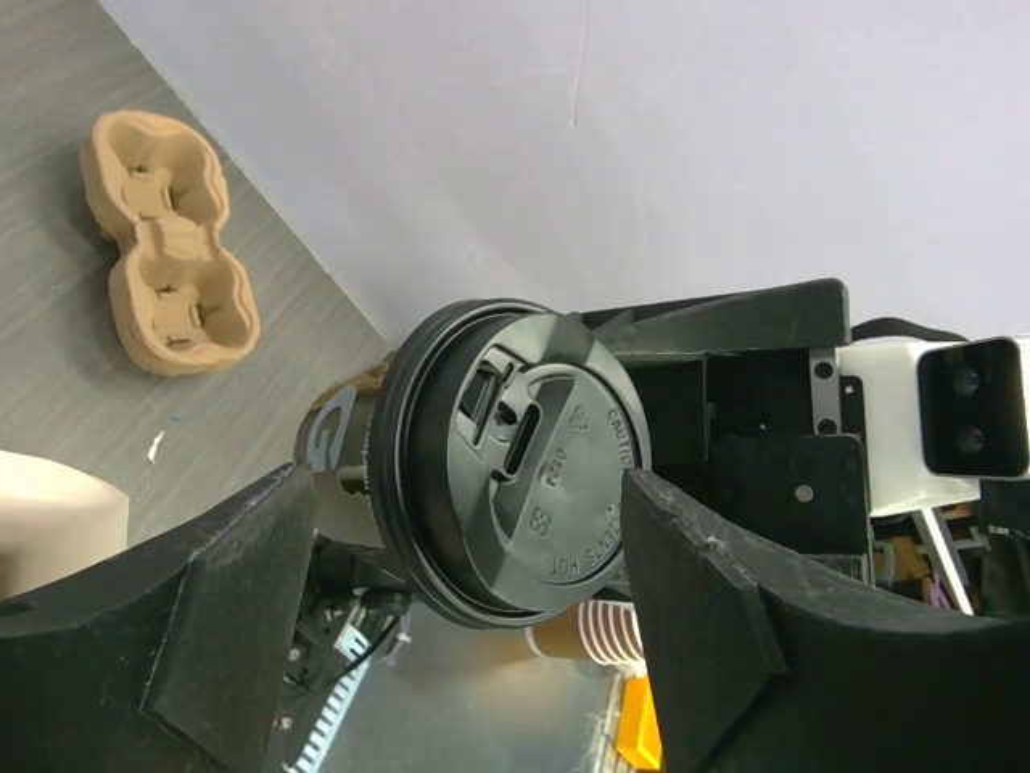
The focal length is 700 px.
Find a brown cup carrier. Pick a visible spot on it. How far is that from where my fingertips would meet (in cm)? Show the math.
Where the fingertips would meet: at (464, 474), depth ≈ 14.9 cm
Brown cup carrier: at (184, 310), depth ≈ 59.0 cm
Ahead = object depth − fingertip depth = 59.0 − 14.9 = 44.1 cm
Right of the fingertips ≈ -24.6 cm
Down from the fingertips ≈ -8.7 cm
Distance = √(ahead² + right² + down²) = √(44.1² + (-24.6)² + (-8.7)²) = 51.2 cm
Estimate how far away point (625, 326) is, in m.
0.23
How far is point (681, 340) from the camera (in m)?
0.23
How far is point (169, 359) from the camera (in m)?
0.53
